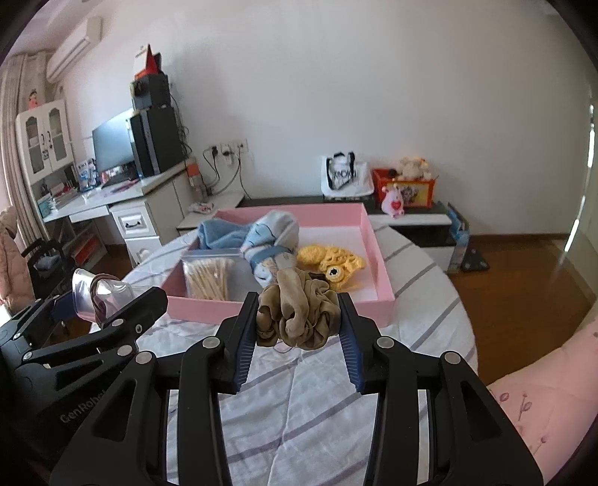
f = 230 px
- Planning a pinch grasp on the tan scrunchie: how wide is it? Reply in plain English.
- About 0.038 m.
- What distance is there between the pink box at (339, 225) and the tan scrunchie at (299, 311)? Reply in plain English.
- Approximately 0.368 m.
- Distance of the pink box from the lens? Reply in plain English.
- Around 0.449 m.
